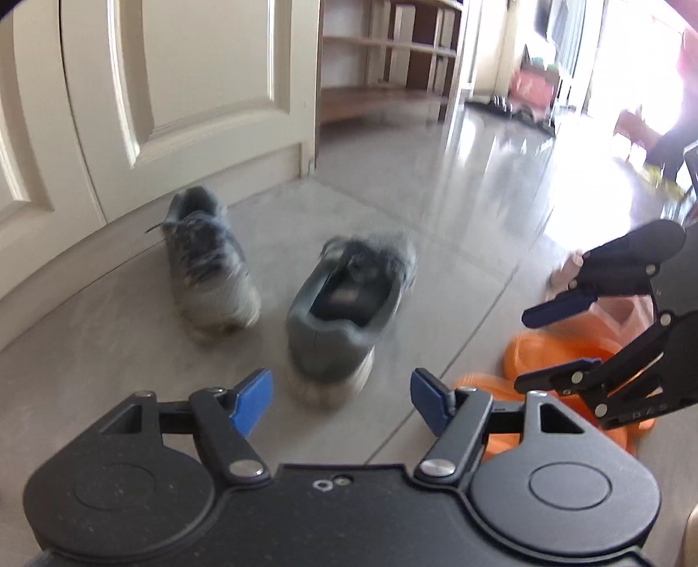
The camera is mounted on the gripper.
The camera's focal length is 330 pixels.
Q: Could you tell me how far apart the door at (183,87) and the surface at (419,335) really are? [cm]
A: 44.1 cm.
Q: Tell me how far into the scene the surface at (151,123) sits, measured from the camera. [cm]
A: 32.5 cm.
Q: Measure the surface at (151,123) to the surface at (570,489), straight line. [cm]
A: 49.0 cm.
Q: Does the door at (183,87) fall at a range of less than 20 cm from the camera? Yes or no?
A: No.
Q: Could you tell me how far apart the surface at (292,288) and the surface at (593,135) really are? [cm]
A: 271.7 cm.
